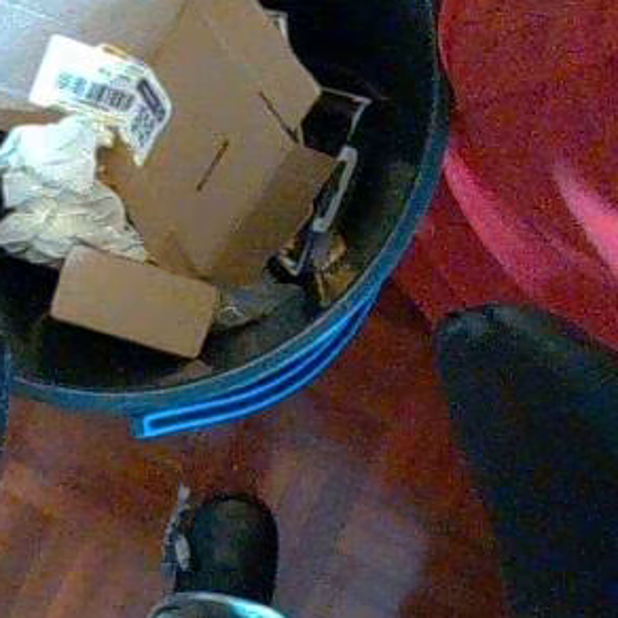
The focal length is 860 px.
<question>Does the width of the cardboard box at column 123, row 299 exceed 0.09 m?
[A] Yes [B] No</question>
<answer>B</answer>
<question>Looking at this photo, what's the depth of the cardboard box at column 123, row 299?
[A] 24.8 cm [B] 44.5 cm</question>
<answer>B</answer>
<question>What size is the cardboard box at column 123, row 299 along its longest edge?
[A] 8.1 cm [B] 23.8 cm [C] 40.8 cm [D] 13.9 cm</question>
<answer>A</answer>
